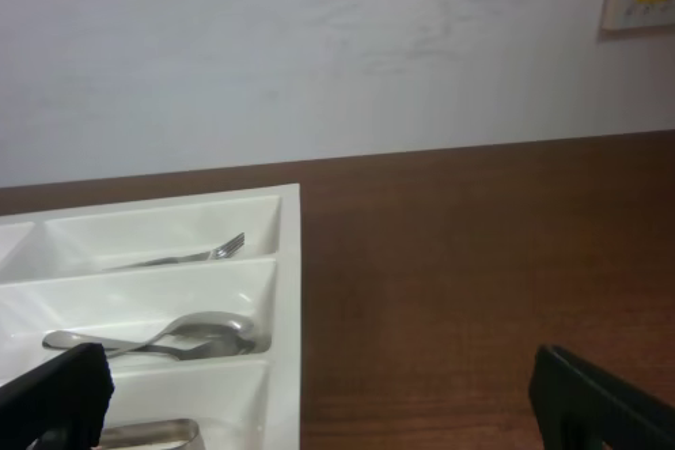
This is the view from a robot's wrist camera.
Query: Estimate the camera's range to the metal fork. Answer in millimeters. No need to be exact.
Result: 435 mm
Query: How far apart sideways are the gripper tips and the metal fork, and in what direction, in millimeters? No need to be exact.
Result: Left 83 mm
